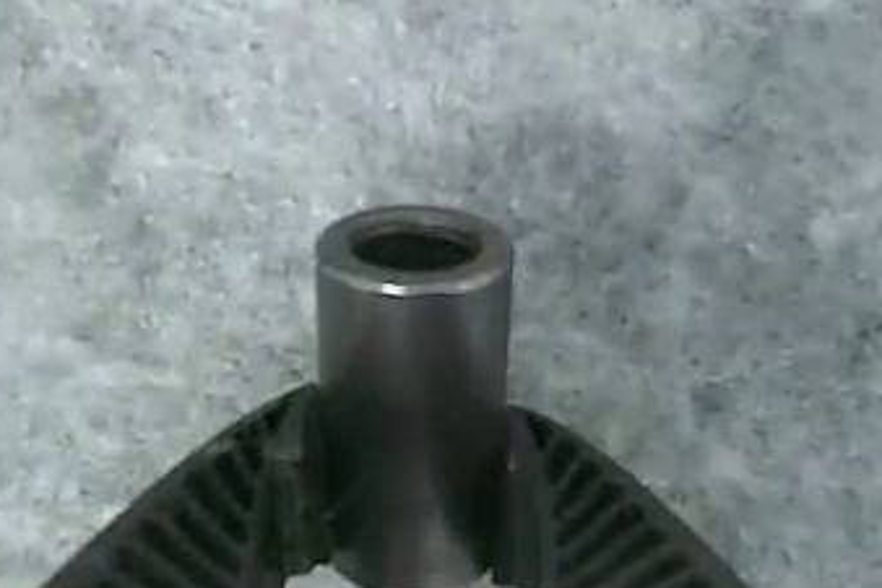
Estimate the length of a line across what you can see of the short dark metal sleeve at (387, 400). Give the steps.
Real span ≈ 1.8 cm
Endpoints: (323, 400), (506, 400)
Span in the image = 506 − 323 = 183 px
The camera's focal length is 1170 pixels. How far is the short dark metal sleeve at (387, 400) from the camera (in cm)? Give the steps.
Depth = focal length × real span / span in the image = 1170 × 1.8 / 183 = 11.5 cm
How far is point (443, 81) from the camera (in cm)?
14.3
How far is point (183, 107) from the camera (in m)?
0.141
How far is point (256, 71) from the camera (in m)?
0.141
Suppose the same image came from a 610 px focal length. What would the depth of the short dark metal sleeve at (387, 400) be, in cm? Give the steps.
Depth = focal length × real span / span in the image = 610 × 1.8 / 183 = 6.0 cm
